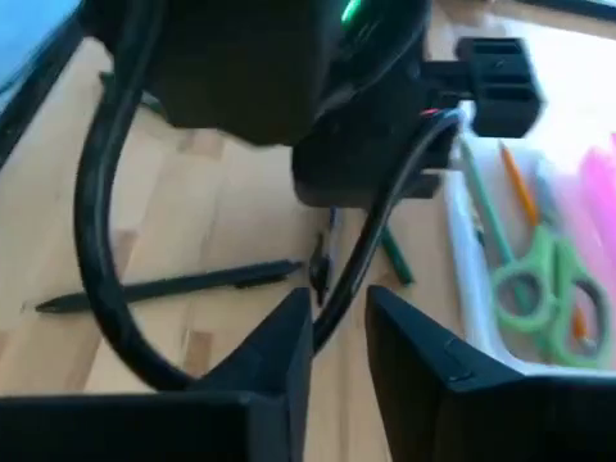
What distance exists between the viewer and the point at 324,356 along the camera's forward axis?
231mm

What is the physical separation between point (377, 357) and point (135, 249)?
7.74 inches

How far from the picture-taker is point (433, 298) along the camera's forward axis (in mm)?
265

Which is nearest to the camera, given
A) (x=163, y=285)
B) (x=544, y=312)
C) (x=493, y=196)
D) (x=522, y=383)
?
(x=522, y=383)

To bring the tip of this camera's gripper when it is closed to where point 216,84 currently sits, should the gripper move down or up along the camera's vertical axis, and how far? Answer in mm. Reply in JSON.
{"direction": "up", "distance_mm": 57}

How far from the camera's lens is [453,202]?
1.014 feet

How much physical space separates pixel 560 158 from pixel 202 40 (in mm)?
361

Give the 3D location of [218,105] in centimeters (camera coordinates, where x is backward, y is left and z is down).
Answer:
(-11.4, 2.5, -3.4)

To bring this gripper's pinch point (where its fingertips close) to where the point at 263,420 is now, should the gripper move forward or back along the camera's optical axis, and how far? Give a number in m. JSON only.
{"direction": "back", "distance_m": 0.066}

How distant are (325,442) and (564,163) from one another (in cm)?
30.9

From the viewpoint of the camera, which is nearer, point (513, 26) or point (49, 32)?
point (49, 32)

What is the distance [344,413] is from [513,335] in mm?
120

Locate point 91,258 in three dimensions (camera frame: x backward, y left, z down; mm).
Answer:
(-81, 43, 5)

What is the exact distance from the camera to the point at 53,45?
330 mm

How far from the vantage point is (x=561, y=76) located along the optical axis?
17.74 inches

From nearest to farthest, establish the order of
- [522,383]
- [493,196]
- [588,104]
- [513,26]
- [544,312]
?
[522,383], [544,312], [493,196], [588,104], [513,26]

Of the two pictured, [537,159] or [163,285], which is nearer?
[163,285]

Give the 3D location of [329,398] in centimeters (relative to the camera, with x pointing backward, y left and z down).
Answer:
(-21.9, -1.1, 8.8)

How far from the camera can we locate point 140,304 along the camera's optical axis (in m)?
0.228

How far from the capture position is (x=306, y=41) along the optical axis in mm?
95

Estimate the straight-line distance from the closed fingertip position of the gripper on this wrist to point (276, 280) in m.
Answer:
0.145

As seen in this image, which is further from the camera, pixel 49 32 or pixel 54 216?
pixel 49 32

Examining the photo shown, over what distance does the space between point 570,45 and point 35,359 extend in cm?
59.8

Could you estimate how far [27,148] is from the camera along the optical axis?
0.272m

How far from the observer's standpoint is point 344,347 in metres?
0.236

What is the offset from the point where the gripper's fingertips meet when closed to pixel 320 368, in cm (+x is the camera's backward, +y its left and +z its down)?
(-11.7, 0.1, 5.6)

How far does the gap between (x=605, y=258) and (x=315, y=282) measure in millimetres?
217
